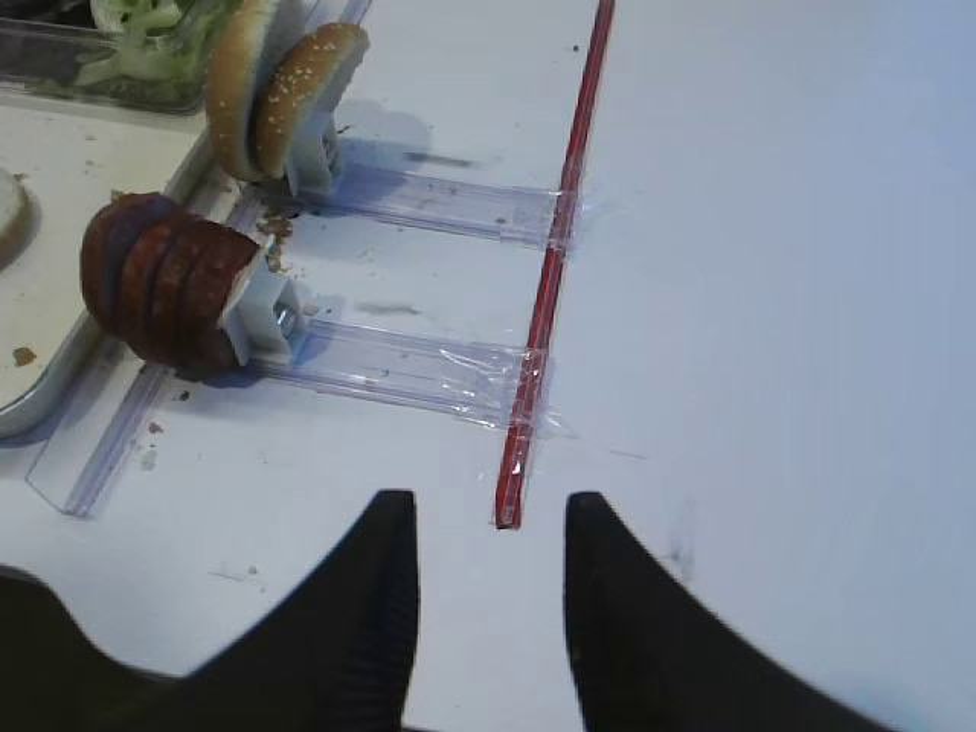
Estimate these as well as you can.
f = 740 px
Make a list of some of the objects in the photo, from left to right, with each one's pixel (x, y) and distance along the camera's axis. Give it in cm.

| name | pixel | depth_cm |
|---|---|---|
| sesame burger bun | [16, 206] | 37.3 |
| white tray | [70, 159] | 41.1 |
| brown burger patty | [113, 232] | 28.8 |
| brown burger patty | [141, 270] | 29.0 |
| green lettuce | [150, 64] | 41.1 |
| clear plastic container | [154, 70] | 41.4 |
| brown burger patty | [206, 293] | 29.4 |
| sesame burger bun | [258, 35] | 32.1 |
| sesame burger bun | [316, 72] | 32.8 |
| clear plastic rail | [478, 383] | 33.7 |
| clear plastic rail | [513, 215] | 40.1 |
| red strip | [519, 439] | 32.1 |

